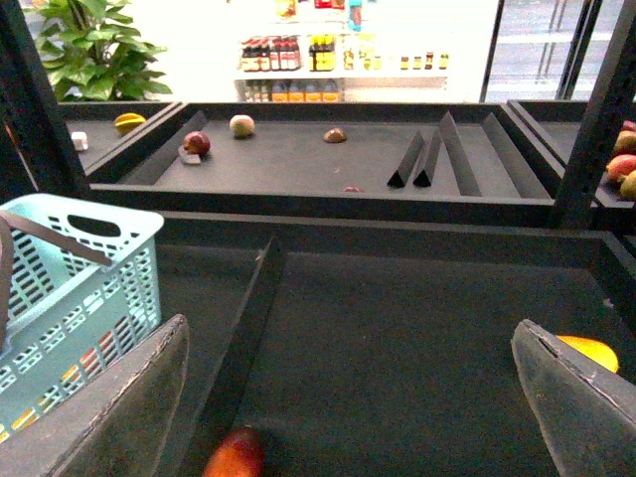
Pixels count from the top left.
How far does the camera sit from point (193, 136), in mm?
1280
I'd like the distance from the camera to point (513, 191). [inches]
40.7
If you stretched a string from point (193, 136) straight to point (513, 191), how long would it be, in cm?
97.2
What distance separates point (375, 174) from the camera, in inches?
45.6
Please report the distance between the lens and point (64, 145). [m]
0.855
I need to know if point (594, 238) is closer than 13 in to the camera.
no
